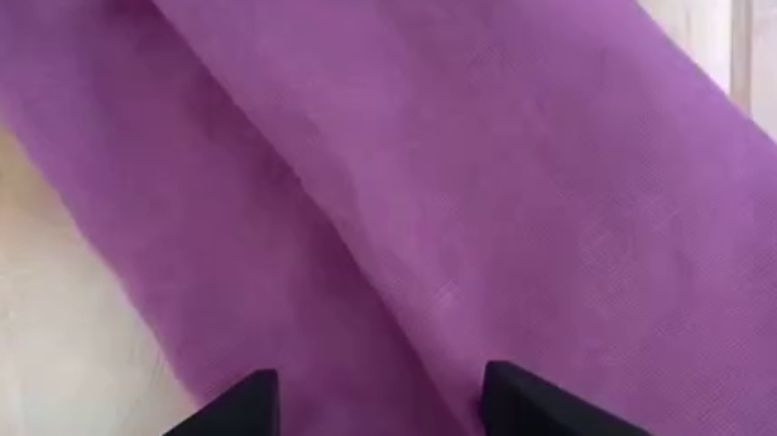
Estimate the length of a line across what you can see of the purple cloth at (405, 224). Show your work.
Physical size ≈ 13.4 cm
Opposite edges: (194, 391), (656, 27)
Apparent size = √((656 − 194)² + (391 − 27)²) = 588 px
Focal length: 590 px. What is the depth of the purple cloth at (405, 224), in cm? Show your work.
Depth = focal length × physical size / apparent size = 590 × 13.4 / 588 = 13.4 cm
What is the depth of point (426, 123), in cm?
13.1
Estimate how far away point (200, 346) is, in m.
0.122
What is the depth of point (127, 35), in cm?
13.5
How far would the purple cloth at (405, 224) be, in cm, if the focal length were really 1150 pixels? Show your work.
Depth = focal length × physical size / apparent size = 1150 × 13.4 / 588 = 26.2 cm
